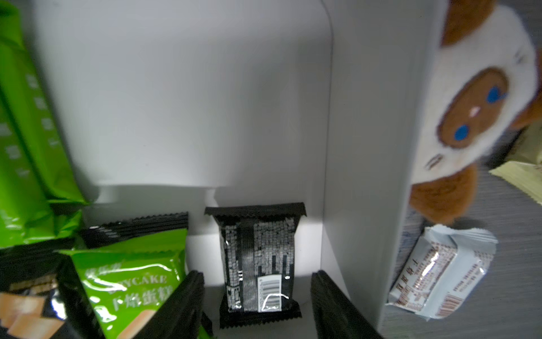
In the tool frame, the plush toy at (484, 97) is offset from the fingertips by 80mm right, 79mm up and 11mm forward.
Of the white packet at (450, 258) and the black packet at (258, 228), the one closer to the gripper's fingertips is the black packet.
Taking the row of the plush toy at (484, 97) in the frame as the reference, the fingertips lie below it.
